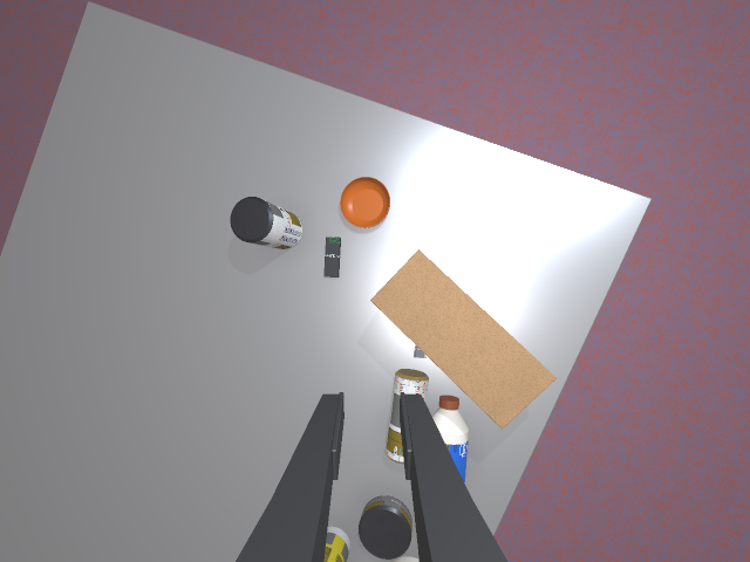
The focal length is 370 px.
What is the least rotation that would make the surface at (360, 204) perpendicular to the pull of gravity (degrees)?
0°
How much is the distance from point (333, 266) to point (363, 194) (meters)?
0.130 meters
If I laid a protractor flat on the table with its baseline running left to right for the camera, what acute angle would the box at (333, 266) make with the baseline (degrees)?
87°
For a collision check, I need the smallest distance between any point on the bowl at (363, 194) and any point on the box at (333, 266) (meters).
0.031 meters
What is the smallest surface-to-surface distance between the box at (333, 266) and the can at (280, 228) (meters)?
0.044 meters
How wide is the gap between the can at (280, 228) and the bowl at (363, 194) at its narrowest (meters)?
0.077 meters
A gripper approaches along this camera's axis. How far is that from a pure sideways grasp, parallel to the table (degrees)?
80°
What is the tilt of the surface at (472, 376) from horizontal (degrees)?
0°
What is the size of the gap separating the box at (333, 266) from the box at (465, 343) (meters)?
0.087 meters
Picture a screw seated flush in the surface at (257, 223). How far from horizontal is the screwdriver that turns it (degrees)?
90°
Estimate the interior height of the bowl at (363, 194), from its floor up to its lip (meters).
0.022 meters
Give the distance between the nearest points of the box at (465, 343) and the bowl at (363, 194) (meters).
0.087 meters
